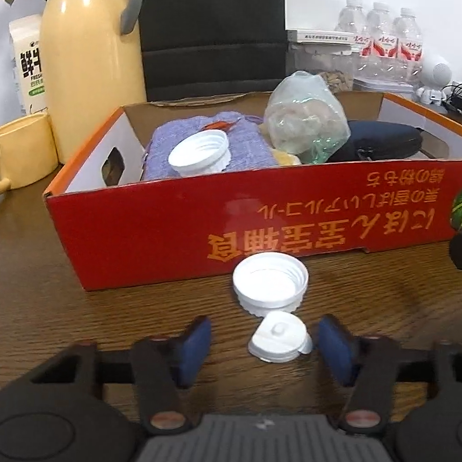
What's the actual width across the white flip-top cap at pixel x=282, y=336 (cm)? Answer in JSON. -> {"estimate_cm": 2.7}
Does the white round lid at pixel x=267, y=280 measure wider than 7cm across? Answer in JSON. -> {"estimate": false}
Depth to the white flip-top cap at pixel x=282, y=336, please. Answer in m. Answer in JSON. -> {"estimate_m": 0.156}
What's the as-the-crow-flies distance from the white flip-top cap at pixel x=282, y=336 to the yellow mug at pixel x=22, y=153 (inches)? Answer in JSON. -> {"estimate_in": 14.9}
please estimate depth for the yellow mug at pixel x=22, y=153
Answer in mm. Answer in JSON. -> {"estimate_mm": 317}
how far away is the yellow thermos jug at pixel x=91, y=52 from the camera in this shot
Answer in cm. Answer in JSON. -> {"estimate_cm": 30.1}
